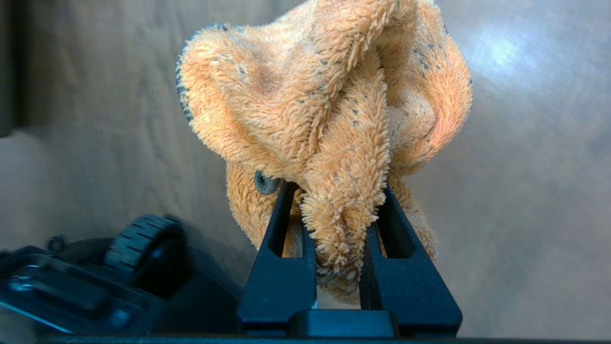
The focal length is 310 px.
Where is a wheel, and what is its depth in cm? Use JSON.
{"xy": [151, 230], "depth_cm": 48.2}
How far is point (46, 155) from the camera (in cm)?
57.3
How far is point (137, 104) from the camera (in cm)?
47.5
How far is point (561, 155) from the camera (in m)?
0.341
